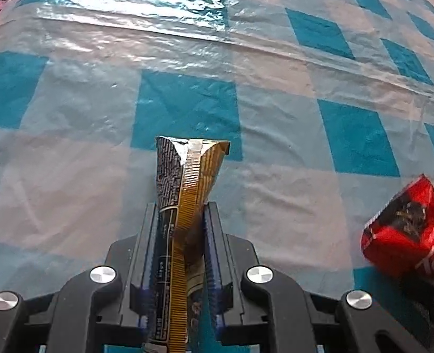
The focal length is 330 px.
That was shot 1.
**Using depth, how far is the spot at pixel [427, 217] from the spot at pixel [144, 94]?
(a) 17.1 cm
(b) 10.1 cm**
a

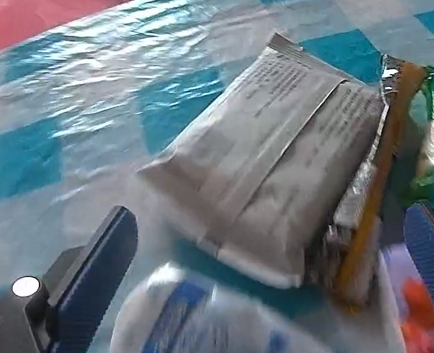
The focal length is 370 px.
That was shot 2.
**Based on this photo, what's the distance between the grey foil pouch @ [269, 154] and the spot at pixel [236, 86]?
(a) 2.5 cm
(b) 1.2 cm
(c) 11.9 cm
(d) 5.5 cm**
d

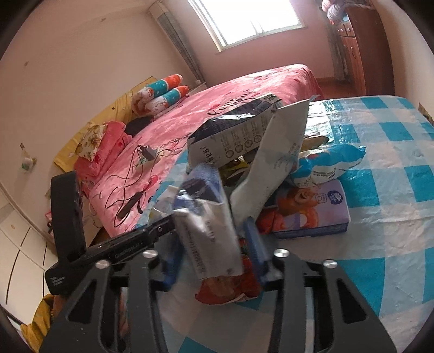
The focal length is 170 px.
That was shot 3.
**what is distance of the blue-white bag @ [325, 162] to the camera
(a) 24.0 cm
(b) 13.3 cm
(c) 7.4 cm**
b

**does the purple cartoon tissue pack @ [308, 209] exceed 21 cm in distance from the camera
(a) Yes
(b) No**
b

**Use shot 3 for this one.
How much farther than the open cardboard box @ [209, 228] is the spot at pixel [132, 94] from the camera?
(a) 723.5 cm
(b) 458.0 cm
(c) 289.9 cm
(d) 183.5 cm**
d

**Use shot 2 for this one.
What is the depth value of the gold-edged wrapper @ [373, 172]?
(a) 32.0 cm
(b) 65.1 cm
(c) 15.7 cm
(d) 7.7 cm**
c

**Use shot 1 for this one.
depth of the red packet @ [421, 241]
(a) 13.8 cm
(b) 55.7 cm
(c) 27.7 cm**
a

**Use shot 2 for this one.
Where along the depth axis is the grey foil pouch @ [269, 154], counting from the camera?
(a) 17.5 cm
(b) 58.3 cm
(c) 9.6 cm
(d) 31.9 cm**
a

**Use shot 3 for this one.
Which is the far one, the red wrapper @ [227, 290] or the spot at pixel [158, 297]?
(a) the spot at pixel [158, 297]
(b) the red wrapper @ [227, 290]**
a

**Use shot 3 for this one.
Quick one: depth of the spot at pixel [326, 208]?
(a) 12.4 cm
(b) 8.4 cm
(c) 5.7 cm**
a

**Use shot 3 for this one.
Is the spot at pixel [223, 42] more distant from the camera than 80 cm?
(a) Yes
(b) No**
a

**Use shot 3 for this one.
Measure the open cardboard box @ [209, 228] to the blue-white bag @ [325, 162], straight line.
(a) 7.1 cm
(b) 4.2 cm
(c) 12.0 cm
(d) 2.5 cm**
c

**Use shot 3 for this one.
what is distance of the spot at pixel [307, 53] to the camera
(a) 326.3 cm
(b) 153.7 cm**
b

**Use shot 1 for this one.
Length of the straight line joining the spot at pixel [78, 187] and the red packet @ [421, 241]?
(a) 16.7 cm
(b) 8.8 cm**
a

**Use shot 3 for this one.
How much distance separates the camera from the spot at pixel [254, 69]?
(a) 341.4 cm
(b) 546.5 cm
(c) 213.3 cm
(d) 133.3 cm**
c

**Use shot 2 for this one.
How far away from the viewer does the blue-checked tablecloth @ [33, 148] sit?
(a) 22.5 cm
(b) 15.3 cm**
a

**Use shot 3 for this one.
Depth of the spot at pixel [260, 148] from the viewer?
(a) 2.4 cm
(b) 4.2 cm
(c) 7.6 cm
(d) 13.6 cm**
d

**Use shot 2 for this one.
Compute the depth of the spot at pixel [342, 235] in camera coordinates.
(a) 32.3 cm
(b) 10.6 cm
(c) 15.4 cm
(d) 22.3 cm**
c

